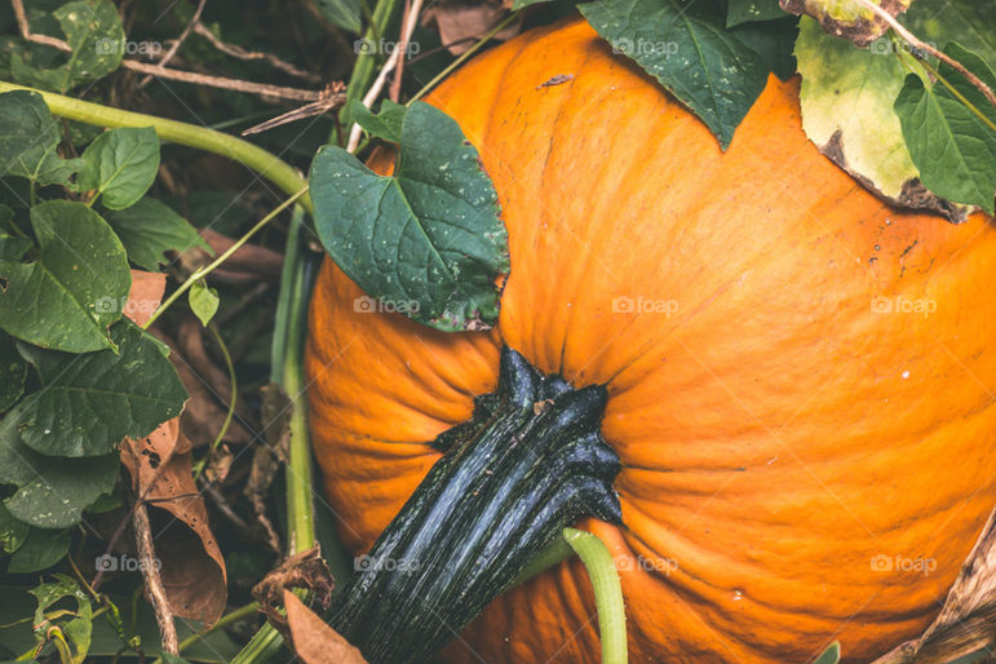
- the thin twig at (402, 44) / the green leaf at (416, 224) distance: 12 centimetres
- which farther the withered leaf at (187, 527) vs the pumpkin at (709, 383): the withered leaf
- the green leaf at (416, 224) depth: 48 centimetres
- the withered leaf at (187, 527) to the pumpkin stem at (481, 516) straight line: 15 centimetres
- point-to-point distance the point at (473, 319)–the point at (553, 336): 3 centimetres
- sensor-to-pumpkin stem at (481, 516) distance: 47 centimetres
- sensor-to-thin twig at (402, 44) distance: 56 centimetres
- the point at (473, 319) depth (from camera): 48 centimetres
